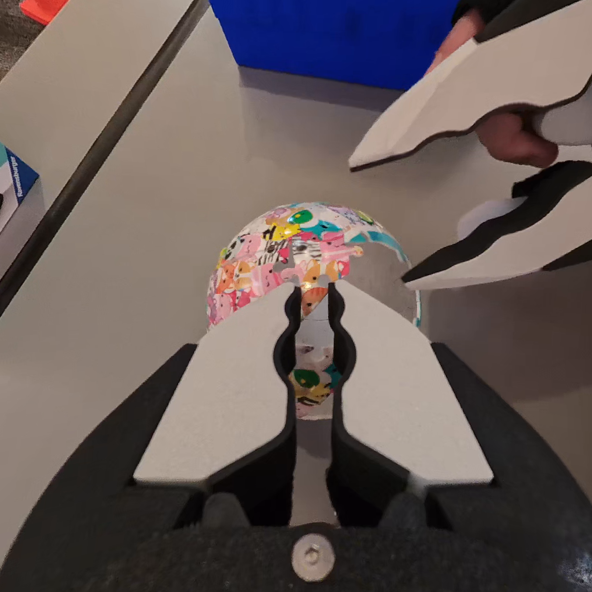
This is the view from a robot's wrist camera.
Estimate how far from the lens the grey table at 126,210 is. 35.3 cm.
Please report the distance between the lens and pixel 439,269. 14.6 cm.
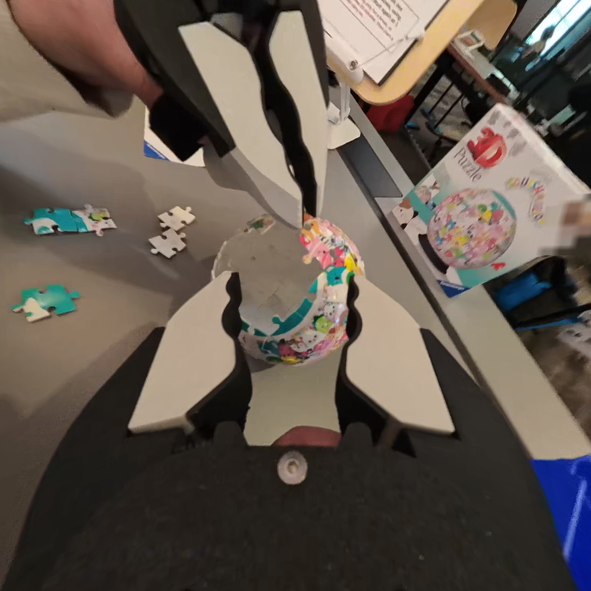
Estimate how far from the lens the ball at 332,256 is. 16.2 cm.
Please report the distance between the lens and the paper stand at 399,48. 34.0 cm.
